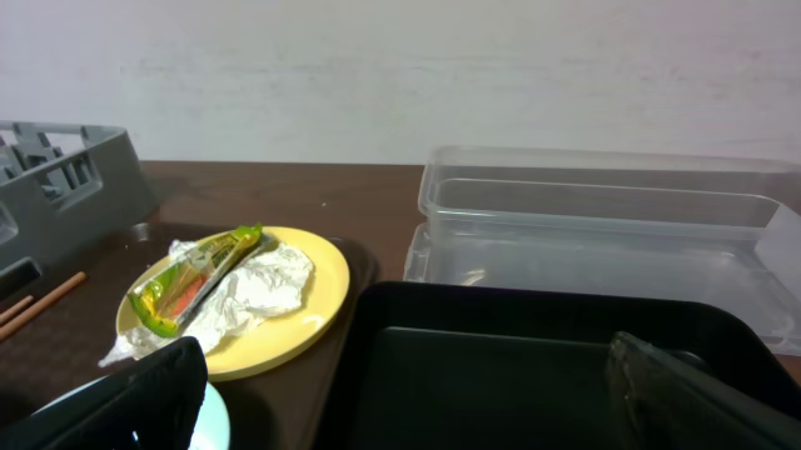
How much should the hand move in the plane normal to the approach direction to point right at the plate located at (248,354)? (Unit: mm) 111 mm left / 141 mm down
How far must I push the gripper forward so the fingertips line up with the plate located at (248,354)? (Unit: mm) 159 mm
